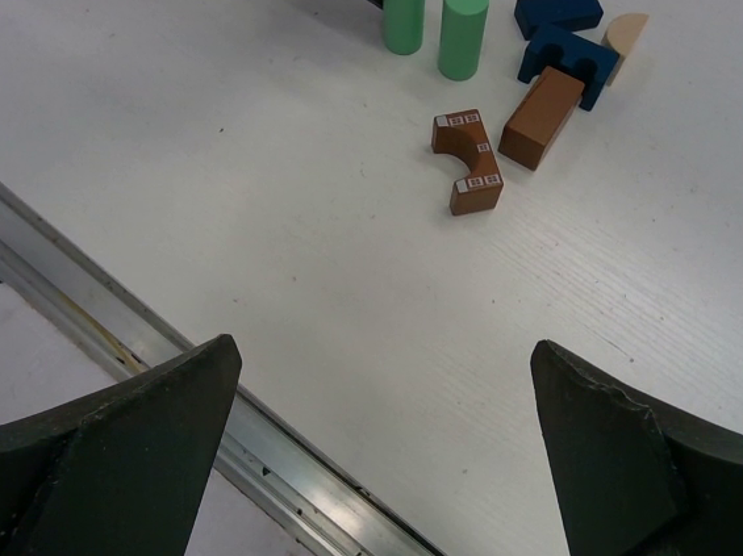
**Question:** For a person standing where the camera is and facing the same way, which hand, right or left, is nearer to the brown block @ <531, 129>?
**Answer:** Right

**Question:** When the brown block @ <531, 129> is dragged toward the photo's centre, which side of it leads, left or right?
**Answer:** Left

